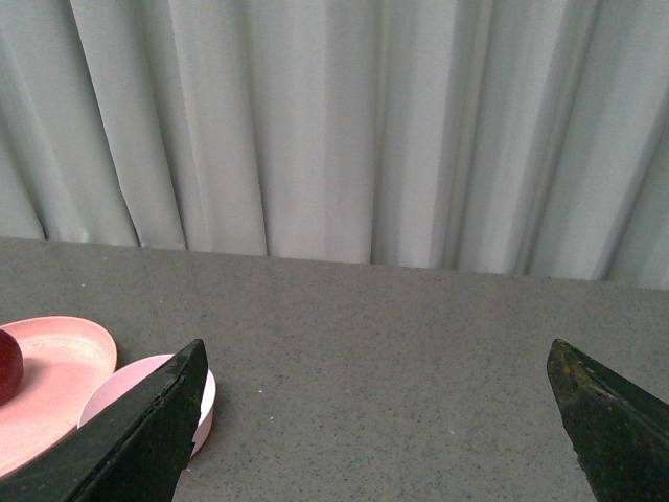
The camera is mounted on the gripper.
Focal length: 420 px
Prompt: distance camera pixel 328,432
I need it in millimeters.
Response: About 411mm.

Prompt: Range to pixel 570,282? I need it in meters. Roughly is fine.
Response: It's 0.63m away.

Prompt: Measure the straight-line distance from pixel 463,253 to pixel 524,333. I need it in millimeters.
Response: Just about 202mm.

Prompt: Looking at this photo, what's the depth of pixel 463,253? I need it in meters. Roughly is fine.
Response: The camera is 0.70m from pixel 463,253.

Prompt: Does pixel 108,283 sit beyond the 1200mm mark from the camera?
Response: no

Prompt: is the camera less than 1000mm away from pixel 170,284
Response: yes

